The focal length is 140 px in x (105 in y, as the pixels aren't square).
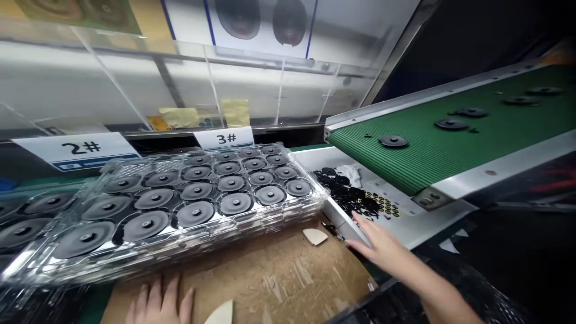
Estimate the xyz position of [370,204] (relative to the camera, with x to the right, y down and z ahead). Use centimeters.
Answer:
(30.1, 20.1, 49.3)

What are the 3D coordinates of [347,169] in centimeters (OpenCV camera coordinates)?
(28.7, 4.7, 64.5)

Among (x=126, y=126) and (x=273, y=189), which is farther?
(x=126, y=126)

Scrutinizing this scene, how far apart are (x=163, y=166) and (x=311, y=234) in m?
0.486

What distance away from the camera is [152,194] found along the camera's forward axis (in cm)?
29.7

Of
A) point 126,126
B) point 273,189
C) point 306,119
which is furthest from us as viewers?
point 306,119

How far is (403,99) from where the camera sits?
52.5 cm

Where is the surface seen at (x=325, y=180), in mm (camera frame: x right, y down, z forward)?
(158, 98, 548)

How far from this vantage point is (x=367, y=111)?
0.508 metres

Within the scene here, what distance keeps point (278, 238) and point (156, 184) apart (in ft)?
1.151

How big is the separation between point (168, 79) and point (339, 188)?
0.703 m

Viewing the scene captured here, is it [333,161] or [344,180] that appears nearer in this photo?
[344,180]

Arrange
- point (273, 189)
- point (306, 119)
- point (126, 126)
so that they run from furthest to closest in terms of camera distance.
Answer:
point (306, 119), point (126, 126), point (273, 189)

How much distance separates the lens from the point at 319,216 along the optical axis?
0.432 metres

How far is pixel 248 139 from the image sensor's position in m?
0.609

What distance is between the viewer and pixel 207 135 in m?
0.536

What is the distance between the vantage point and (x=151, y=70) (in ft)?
1.165

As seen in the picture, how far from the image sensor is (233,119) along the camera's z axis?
526mm

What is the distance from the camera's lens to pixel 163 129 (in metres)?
0.481

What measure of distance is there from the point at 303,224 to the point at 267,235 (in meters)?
0.109

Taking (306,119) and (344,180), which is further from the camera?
(306,119)

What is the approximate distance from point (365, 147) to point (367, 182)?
0.291m

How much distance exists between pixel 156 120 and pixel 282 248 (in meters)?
0.631
